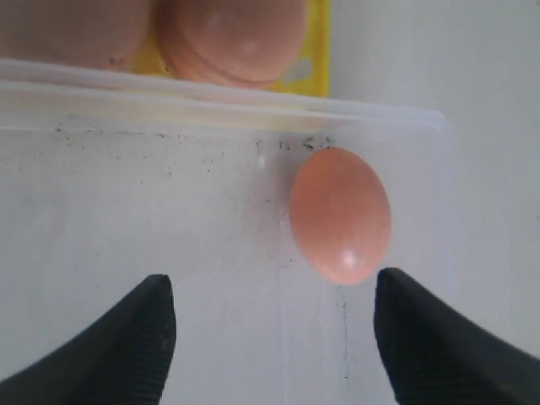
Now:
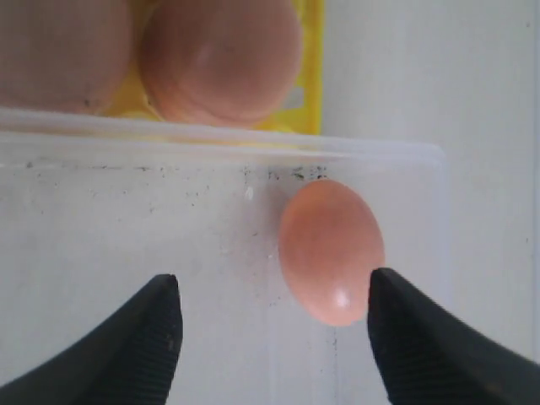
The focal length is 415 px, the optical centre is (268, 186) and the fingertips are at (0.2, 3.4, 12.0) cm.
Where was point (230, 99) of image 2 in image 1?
[241, 61]
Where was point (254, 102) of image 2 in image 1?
[264, 64]
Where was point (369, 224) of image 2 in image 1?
[376, 189]
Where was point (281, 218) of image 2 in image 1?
[291, 183]
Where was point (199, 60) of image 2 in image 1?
[211, 23]
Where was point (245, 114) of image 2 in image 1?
[256, 76]
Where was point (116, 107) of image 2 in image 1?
[137, 70]
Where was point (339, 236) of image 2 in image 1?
[347, 199]
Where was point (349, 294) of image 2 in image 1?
[357, 253]
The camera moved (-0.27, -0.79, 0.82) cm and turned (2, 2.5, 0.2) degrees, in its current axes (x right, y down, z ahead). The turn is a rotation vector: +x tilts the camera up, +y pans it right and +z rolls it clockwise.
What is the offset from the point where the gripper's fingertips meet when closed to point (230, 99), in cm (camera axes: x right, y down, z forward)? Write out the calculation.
In image 1: (241, 61)
Lens distortion: small
With the camera's turn undone = (241, 61) rotated by (-2, -2.5, -0.2) degrees = (223, 76)
Shift in y = 76 − 99 = -23 px
Pixels from centre = 76 − 186 = -110 px
Depth = (focal length × move down − pixels from centre × move ahead) / shift = (415 × (-0.79) − (-110) × 0.82) / (-23) = (-327.85 − (-90.2)) / (-23) = -237.65 / (-23) = 10.3 cm
Right of the camera = (x − centre x) × depth / focal length = (230 − 268) × 10.3 / 415 = -0.9 cm
Down from the camera = (y − centre y) × depth / focal length = (99 − 186) × 10.3 / 415 = -2.2 cm
From the fingertips = (right, down, depth) − fingertips = (-0.9, -2.2, 10.3) − (0.2, 3.4, 12.0) = (-1.1, -5.6, -1.7) cm
Is that point where the fingertips would close? no
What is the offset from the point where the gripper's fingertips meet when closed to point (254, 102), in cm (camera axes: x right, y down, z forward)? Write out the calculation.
In image 1: (264, 64)
Lens distortion: small
With the camera's turn undone = (264, 64) rotated by (-2, -2.5, -0.2) degrees = (246, 79)
Shift in y = 79 − 102 = -23 px
Pixels from centre = 79 − 186 = -107 px
Depth = (focal length × move down − pixels from centre × move ahead) / shift = (415 × (-0.79) − (-107) × 0.82) / (-23) = (-327.85 − (-87.74)) / (-23) = -240.11 / (-23) = 10.4 cm
Right of the camera = (x − centre x) × depth / focal length = (254 − 268) × 10.4 / 415 = -0.4 cm
Down from the camera = (y − centre y) × depth / focal length = (102 − 186) × 10.4 / 415 = -2.1 cm
From the fingertips = (right, down, depth) − fingertips = (-0.4, -2.1, 10.4) − (0.2, 3.4, 12.0) = (-0.6, -5.5, -1.6) cm
Is that point where the fingertips would close? no
